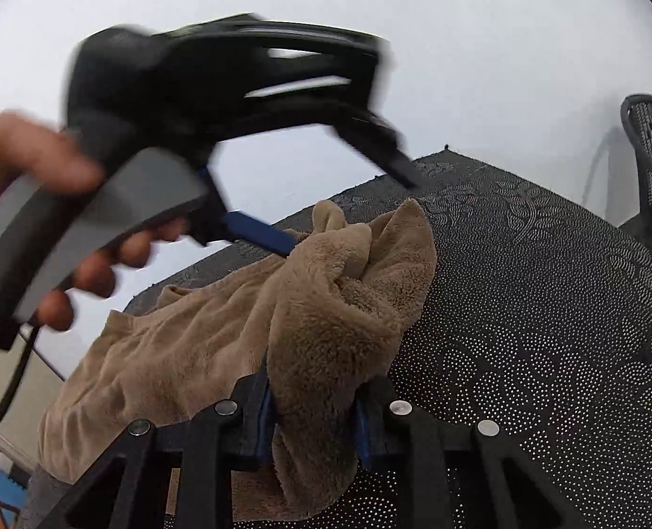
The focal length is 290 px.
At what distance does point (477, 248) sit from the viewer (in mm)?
278

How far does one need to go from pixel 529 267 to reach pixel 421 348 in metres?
0.13

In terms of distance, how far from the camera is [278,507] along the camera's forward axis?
10.2cm

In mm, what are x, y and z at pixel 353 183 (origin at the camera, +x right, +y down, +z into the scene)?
(54, -157, 553)

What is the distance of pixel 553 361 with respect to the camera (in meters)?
0.15

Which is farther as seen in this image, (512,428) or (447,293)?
(447,293)

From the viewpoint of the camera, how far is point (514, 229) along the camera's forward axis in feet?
0.90

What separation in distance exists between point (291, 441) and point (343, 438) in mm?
19

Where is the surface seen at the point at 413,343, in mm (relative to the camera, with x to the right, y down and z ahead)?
(71, 63, 223)

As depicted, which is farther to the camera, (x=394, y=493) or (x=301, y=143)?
(x=301, y=143)

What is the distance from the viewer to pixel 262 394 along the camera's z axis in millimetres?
83

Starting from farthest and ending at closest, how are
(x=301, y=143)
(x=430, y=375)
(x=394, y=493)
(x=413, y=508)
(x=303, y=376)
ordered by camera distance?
(x=301, y=143) > (x=430, y=375) > (x=394, y=493) > (x=303, y=376) > (x=413, y=508)

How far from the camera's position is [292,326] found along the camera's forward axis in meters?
0.09

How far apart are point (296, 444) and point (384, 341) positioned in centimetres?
4.9

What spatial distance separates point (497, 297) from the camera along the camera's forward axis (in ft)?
0.72

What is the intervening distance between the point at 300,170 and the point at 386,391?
503 millimetres

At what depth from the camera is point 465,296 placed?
23.8cm
